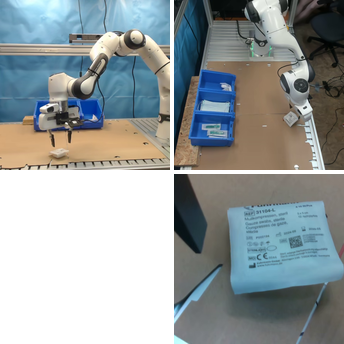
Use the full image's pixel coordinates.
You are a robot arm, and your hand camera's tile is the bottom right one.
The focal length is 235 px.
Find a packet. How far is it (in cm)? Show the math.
Pixel: (283, 246)
Edges: (231, 251), (332, 240)
Size in pixels = √((332 − 231)² + (251 − 240)²) = 102 px
True size ≈ 6.9 cm
Distance = focal length × true size ÷ size in pixels = 235 × 6.9 ÷ 102 = 15.9 cm
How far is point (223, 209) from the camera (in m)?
0.20
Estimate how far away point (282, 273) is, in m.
0.15
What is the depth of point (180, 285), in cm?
17.2
